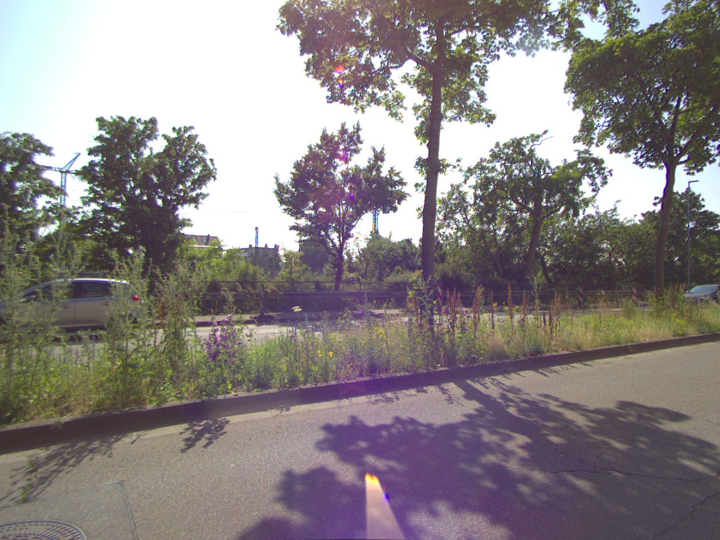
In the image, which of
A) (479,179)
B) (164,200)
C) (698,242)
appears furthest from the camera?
(698,242)

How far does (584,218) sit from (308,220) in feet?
76.0

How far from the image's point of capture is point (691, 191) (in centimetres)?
4620

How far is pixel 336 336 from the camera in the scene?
258 inches

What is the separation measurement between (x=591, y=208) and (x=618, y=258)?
6.33 metres

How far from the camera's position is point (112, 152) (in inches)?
700

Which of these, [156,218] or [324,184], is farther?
[324,184]

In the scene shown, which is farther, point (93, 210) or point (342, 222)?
point (342, 222)

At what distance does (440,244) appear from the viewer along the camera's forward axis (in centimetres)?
3437

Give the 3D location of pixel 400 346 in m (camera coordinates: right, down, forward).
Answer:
(0.58, 1.06, 6.40)

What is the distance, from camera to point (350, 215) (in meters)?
22.6

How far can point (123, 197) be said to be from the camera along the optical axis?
18.3m

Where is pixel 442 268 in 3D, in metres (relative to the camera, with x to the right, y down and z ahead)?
(4.63, -0.05, 24.90)

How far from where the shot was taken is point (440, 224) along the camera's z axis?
1128 inches

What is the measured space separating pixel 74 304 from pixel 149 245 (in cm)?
858

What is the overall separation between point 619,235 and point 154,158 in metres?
36.7

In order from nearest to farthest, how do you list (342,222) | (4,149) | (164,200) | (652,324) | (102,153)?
(652,324), (4,149), (102,153), (164,200), (342,222)

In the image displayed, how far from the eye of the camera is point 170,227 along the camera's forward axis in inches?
781

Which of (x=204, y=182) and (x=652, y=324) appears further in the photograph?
(x=204, y=182)

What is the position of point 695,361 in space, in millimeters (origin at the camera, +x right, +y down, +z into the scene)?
(5773, 1514, 7651)

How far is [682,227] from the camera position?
4226 centimetres

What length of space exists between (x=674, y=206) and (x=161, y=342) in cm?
5085

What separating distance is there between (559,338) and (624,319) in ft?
11.2
